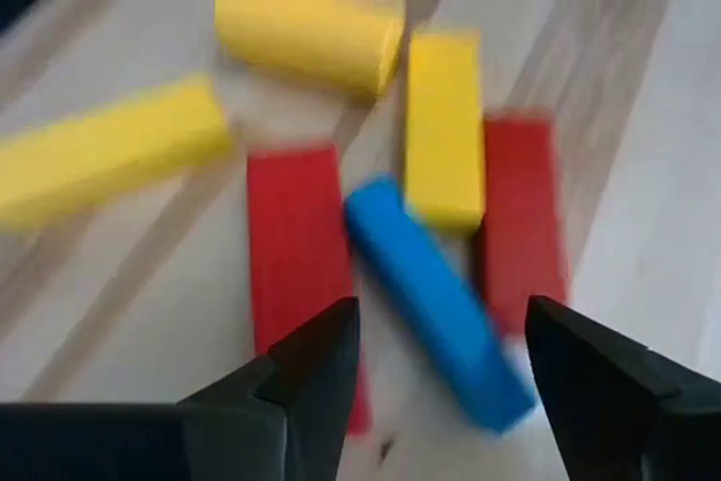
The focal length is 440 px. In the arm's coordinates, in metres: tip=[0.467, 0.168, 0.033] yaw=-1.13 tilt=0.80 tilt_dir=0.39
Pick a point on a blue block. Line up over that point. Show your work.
Blue block: at (429, 301)
Spot straight below the gripper: (438, 325)
Offset right in the picture ≈ -0.003 m
Offset up in the picture ≈ 0.006 m
Picture right, in the arm's axes = (cos(yaw), sin(yaw)) = (cos(-1.13), sin(-1.13)) = (0.427, -0.904)
Picture up, in the arm's axes = (-sin(yaw), cos(yaw)) = (0.904, 0.427)
Move = offset right × picture right + offset up × picture up = -0.003 × (0.427, -0.904) + 0.006 × (0.904, 0.427) = (0.004, 0.005) m
Target = tip + move = (0.467, 0.168) + (0.004, 0.005) = (0.471, 0.173) m
Length of the move = √(0.004² + 0.005²) = 0.006 m
Already lined up (within 0.02 m)? 0.006 < 0.02, so yes
